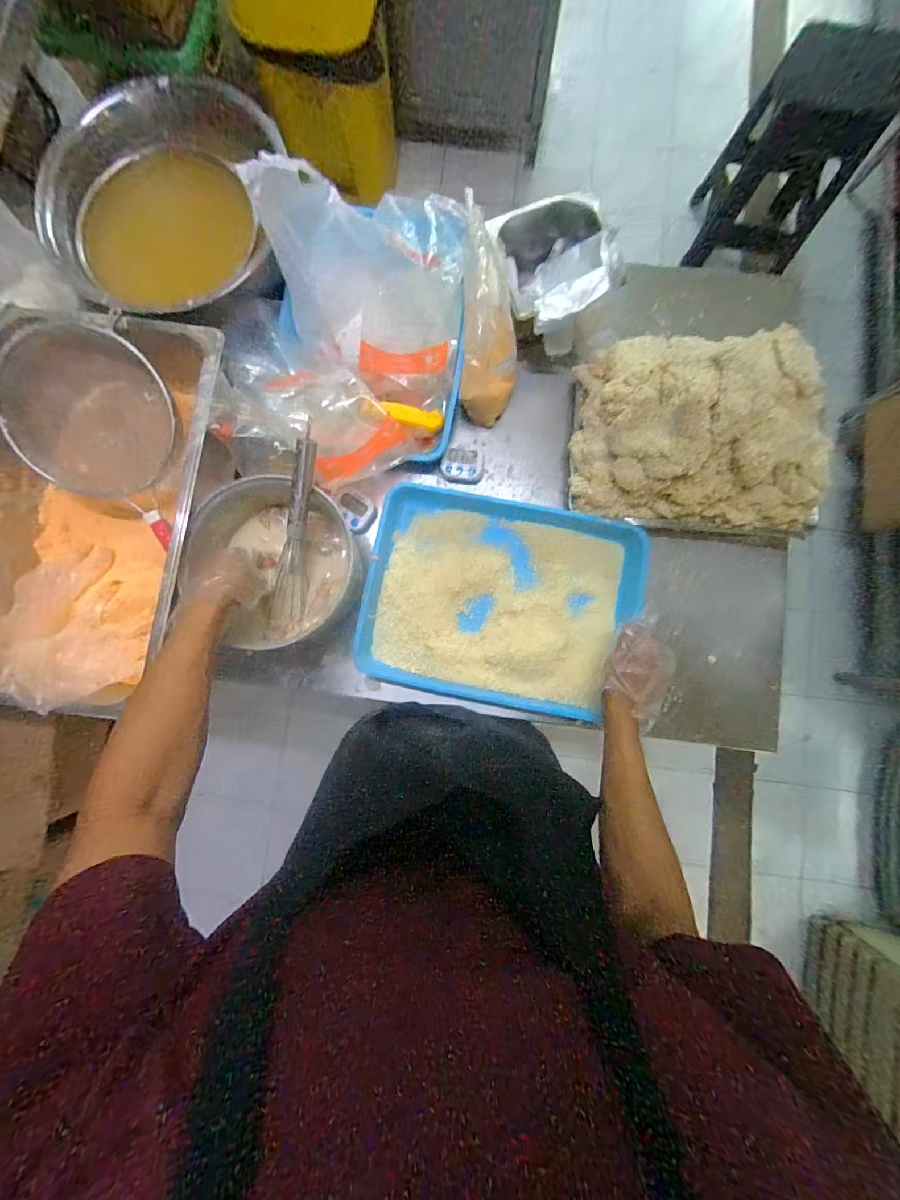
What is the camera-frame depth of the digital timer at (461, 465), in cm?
68.3
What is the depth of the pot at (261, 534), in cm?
60.1
